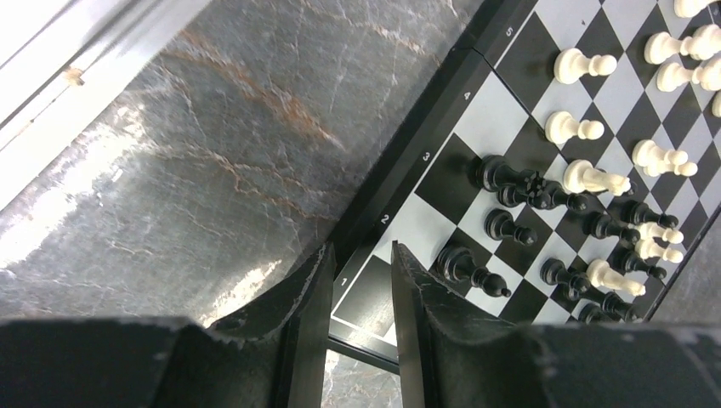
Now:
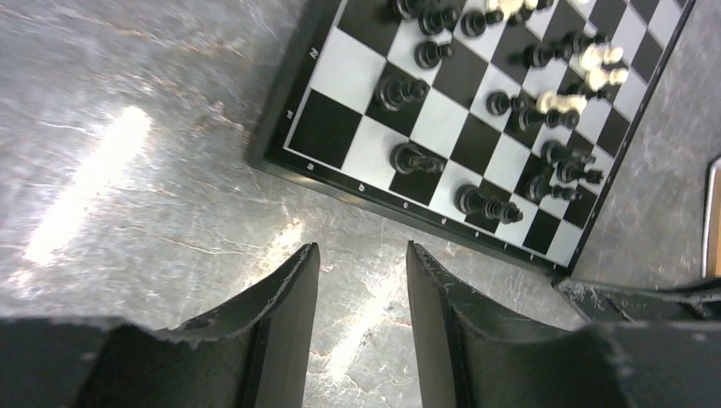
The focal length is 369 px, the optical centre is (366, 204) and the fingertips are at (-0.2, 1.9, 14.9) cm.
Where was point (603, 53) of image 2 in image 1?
[661, 233]
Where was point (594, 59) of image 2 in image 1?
[650, 233]
